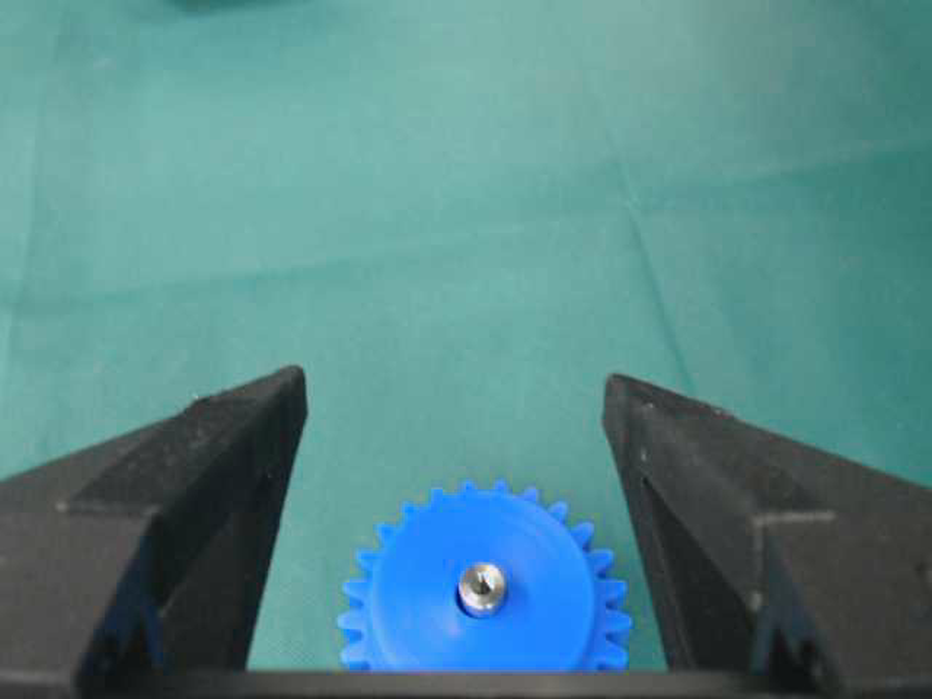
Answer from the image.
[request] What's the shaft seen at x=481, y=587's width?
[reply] about 1.2 cm
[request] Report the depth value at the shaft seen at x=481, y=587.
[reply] about 24.3 cm
